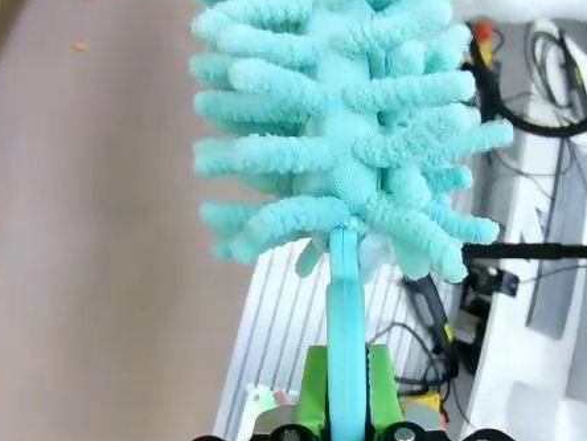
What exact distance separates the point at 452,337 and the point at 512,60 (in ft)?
2.087

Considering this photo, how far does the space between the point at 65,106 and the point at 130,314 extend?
0.260 m

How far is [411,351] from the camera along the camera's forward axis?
0.887 m

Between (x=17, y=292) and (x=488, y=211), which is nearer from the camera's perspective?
(x=17, y=292)

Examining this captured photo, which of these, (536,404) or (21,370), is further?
(536,404)

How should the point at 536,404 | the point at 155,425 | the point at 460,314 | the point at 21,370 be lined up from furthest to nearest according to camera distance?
1. the point at 460,314
2. the point at 536,404
3. the point at 155,425
4. the point at 21,370

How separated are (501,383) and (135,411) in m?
0.701

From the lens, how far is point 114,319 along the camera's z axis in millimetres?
530

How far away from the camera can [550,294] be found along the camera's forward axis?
36.67 inches

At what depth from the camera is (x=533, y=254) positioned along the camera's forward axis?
56.3 cm

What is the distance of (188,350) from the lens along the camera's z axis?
1.864ft

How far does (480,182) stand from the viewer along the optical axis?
3.262ft

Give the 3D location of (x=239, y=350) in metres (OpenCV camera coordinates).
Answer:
(-0.087, 0.209, 0.748)

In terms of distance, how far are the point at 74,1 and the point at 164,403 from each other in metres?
0.517

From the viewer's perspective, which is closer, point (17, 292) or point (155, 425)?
point (17, 292)

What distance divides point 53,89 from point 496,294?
82.2 centimetres

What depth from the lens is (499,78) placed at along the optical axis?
0.995 m

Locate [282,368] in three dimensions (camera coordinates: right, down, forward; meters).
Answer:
(-0.019, 0.249, 0.775)

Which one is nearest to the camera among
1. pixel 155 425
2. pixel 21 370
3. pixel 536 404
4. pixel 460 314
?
pixel 21 370

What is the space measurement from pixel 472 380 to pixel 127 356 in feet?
2.270

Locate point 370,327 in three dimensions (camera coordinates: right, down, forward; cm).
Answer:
(14.2, 19.5, 84.8)

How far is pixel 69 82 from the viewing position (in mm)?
514

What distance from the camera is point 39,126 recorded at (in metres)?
0.497
